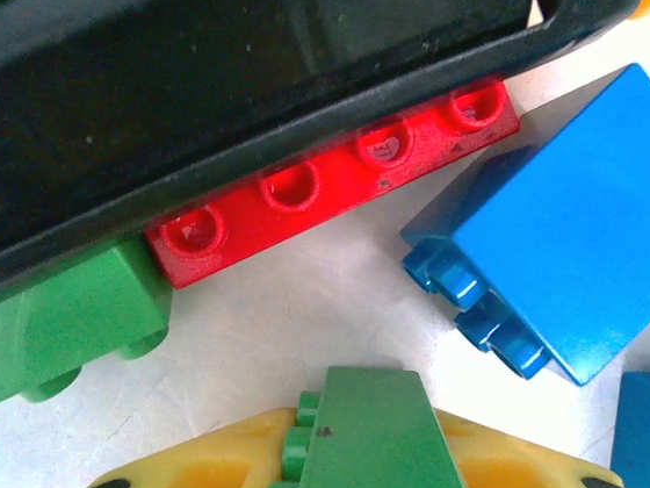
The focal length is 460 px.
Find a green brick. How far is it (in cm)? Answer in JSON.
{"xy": [374, 461], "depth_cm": 6.0}
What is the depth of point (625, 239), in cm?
6.7
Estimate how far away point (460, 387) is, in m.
0.099
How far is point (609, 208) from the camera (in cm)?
6.7
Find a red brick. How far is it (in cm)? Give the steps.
Location: (333, 194)
Edges: (157, 259), (512, 103)
Apparent span = √((512 − 157)² + (259 − 103)²) = 388 px
Actual span ≈ 6.2 cm
Depth = focal length × actual span ÷ apparent span = 460 × 6.2 ÷ 388 = 7.4 cm
